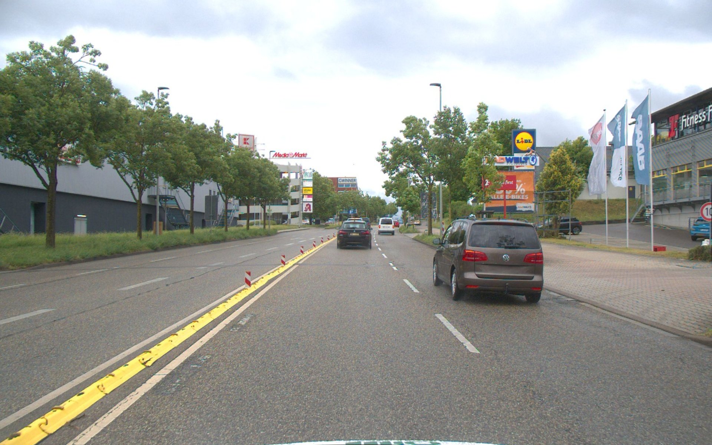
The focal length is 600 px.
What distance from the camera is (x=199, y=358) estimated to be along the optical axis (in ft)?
21.7

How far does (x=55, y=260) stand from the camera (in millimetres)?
23406

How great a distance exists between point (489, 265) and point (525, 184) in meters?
50.1

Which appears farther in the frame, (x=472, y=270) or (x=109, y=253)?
(x=109, y=253)

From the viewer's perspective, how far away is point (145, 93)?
35.6m

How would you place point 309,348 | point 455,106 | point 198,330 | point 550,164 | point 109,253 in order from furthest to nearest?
point 550,164 > point 455,106 > point 109,253 > point 198,330 > point 309,348

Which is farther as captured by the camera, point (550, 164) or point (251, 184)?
point (251, 184)

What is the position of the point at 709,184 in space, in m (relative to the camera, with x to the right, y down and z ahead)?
(25.88, -2.41, 44.56)

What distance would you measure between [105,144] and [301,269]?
2076 cm

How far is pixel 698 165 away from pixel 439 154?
26798 mm

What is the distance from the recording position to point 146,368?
606 centimetres

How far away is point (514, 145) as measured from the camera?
72.6 metres

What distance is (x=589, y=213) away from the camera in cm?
6748

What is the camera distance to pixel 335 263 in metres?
20.3

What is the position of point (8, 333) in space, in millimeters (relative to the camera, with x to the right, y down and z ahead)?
(-4848, 1506, 8219)

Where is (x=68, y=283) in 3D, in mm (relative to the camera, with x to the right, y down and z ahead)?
(-7703, 1622, 15720)

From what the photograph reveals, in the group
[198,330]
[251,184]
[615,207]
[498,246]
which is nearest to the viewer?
[198,330]

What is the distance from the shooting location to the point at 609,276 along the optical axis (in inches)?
603

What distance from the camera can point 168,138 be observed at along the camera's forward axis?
124ft

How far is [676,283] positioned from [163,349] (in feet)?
37.7

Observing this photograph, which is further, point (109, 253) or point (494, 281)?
point (109, 253)

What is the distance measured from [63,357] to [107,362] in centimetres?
71

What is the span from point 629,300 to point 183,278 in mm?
10908
